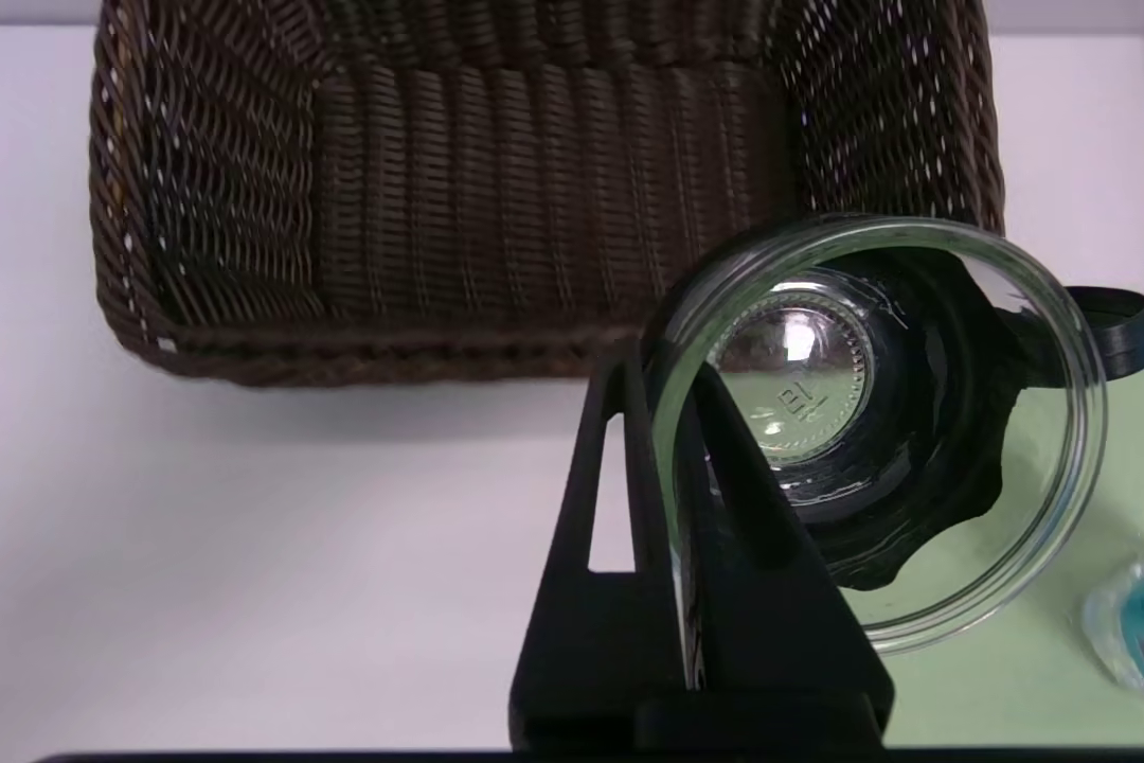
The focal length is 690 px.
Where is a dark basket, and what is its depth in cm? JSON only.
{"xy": [415, 187], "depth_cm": 31.8}
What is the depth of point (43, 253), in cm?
32.2
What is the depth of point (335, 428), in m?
0.312
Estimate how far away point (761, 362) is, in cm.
12.7
